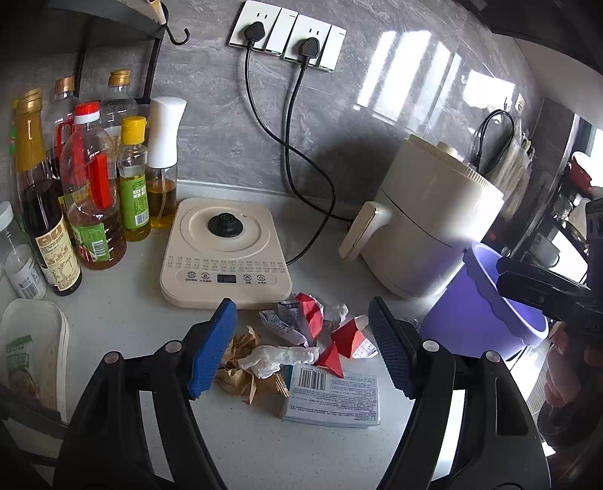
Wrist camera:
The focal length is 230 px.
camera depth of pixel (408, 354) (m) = 0.071
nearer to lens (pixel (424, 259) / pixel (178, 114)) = pixel (178, 114)
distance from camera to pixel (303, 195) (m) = 0.472
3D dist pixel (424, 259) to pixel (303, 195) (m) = 0.269
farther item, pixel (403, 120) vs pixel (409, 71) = pixel (403, 120)
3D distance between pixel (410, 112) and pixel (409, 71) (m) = 0.094
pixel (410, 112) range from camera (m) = 0.397
